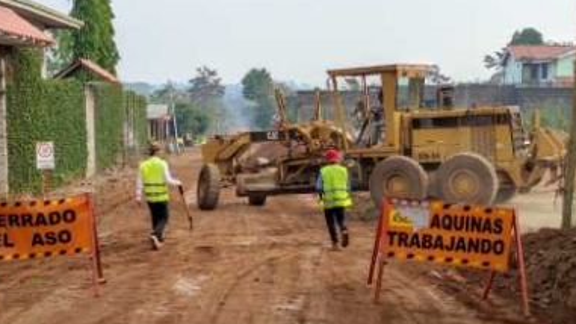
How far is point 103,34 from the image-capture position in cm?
5837

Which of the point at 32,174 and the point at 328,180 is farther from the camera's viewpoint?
the point at 32,174

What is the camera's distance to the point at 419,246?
415 inches

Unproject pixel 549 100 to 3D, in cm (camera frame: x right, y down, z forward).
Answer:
(1578, -368, 5653)

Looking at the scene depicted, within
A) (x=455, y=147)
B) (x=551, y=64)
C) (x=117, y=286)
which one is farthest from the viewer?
(x=551, y=64)

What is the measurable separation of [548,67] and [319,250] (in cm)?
6619

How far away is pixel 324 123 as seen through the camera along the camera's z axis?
20547mm

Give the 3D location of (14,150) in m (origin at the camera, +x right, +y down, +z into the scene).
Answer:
(-6.92, -0.29, 23.03)

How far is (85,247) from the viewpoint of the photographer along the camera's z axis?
10694 mm

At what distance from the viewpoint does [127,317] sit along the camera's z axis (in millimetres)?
9351

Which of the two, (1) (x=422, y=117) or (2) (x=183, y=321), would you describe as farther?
(1) (x=422, y=117)

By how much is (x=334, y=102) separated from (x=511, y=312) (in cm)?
1037

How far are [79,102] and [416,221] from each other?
883 inches

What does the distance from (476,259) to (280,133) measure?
35.4ft

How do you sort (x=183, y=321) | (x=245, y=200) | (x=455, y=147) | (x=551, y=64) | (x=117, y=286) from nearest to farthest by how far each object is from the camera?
1. (x=183, y=321)
2. (x=117, y=286)
3. (x=455, y=147)
4. (x=245, y=200)
5. (x=551, y=64)

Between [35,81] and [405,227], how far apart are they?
16803mm

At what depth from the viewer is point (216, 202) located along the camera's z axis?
21040 millimetres

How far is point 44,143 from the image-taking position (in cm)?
2396

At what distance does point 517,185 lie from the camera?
1970 centimetres

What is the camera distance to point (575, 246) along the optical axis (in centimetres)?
1252

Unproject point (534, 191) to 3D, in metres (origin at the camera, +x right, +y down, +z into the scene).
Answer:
(6.23, 0.75, 23.60)

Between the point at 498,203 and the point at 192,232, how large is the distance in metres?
7.27

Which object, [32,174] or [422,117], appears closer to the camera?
[422,117]
